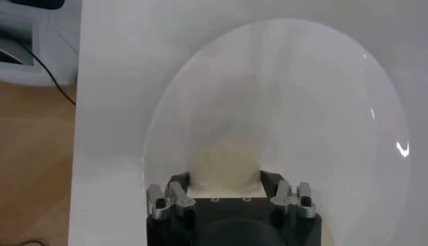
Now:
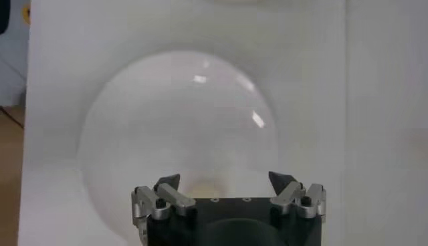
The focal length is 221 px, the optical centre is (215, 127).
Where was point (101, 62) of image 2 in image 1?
[174, 33]
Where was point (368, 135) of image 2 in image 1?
out of view
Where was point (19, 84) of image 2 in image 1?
[74, 62]
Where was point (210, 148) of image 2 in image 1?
[312, 163]
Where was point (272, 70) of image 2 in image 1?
[408, 52]
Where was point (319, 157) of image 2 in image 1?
out of view
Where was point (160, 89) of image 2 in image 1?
[253, 75]
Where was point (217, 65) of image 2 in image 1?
[338, 42]
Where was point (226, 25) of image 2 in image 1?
out of view
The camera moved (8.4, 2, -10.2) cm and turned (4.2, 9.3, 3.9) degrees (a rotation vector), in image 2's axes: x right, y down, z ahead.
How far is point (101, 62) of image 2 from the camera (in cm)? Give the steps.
In image 1: (174, 33)
Lens distortion: small
Without the rotation = (174, 33) rotated by (-4.2, -9.3, -3.9) degrees = (131, 52)
Shift in x = 131 - 101 = 30 px
Pixels from centre = 131 - 215 = -84 px
Depth = (focal length × move right - pixels from centre × move ahead) / shift = (221 × 8.4 - (-84) × (-10.2)) / 30 = (1856.4 - 856.8) / 30 = 999.6 / 30 = 33.3 cm
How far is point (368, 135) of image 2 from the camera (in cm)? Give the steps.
In image 1: out of view, so can't triangulate
Depth by eye ≈ 52.0 cm
